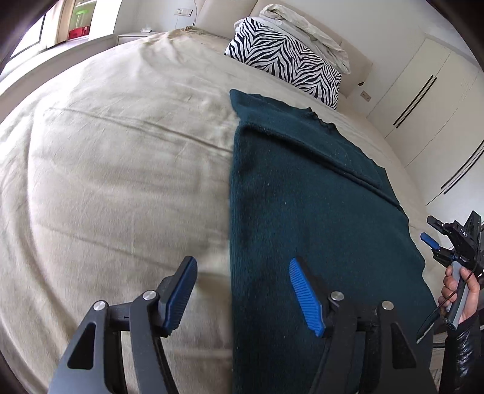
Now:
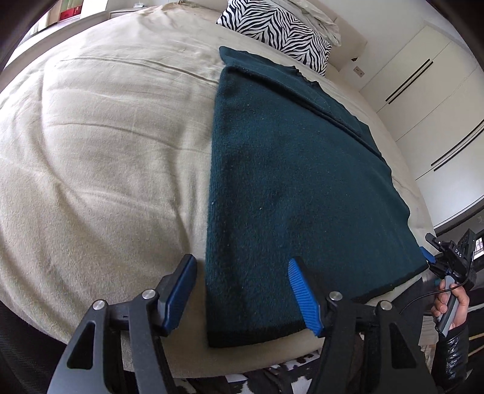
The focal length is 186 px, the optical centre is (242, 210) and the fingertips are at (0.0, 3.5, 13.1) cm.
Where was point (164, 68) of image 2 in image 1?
[165, 133]
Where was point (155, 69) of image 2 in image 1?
[154, 136]
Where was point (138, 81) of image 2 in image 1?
[132, 163]
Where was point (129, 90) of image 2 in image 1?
[123, 178]
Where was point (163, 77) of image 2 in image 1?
[164, 150]
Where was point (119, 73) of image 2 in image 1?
[110, 144]
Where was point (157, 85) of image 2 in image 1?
[157, 168]
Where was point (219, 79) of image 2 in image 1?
[232, 146]
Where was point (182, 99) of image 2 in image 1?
[190, 192]
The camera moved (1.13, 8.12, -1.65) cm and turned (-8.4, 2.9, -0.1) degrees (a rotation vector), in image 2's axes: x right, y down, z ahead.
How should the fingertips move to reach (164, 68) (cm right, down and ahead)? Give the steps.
Match in image 1: (165, 133)
Lens distortion: too large to triangulate
Estimated depth ≈ 18.0 cm
Right of the camera ≈ -10.6 cm
Down from the camera ≈ -19.3 cm
From the fingertips = (right, down, depth) - fingertips = (-10.6, -19.3, 18.0) - (0.0, 3.5, 13.1) = (-10.6, -22.8, 4.9) cm
Is that point where the fingertips would close? no
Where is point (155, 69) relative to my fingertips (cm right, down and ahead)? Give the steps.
Match in image 1: (154, 136)
Lens distortion: too large to triangulate
Estimated depth ≈ 17.1 cm
Right of the camera ≈ -11.4 cm
Down from the camera ≈ -18.6 cm
From the fingertips = (right, down, depth) - fingertips = (-11.4, -18.6, 17.1) - (0.0, 3.5, 13.1) = (-11.4, -22.1, 4.0) cm
Is that point where the fingertips would close? no
